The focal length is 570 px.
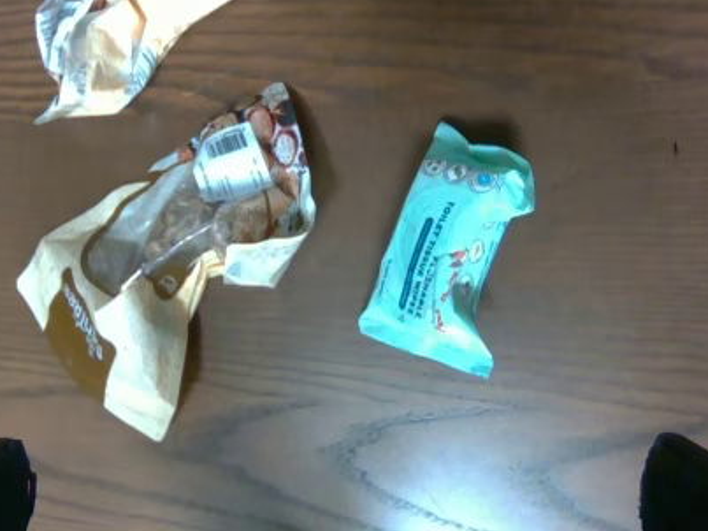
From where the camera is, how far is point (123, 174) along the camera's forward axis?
0.36 metres

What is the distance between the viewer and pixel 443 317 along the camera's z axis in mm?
283

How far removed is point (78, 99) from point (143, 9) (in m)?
0.07

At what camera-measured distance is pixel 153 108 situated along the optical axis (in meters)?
0.36

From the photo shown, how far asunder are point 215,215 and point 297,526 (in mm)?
198

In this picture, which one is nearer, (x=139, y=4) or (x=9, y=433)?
(x=139, y=4)

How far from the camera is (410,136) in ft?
1.10

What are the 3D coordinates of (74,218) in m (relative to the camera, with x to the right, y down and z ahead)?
(-0.187, -0.031, 0.366)

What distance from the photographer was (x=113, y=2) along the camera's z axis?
0.32 m

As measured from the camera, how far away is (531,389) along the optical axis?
330 mm

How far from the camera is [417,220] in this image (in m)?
0.30

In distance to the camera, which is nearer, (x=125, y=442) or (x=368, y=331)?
(x=368, y=331)

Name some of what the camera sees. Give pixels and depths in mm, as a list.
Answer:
- teal packet (447, 248): 286 mm

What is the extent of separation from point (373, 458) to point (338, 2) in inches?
10.73

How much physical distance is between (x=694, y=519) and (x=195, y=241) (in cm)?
27.4

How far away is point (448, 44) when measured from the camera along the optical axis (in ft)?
1.09

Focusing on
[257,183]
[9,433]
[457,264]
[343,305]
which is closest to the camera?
[457,264]

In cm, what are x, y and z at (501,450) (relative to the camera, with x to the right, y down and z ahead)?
(8.3, 10.6, 33.3)
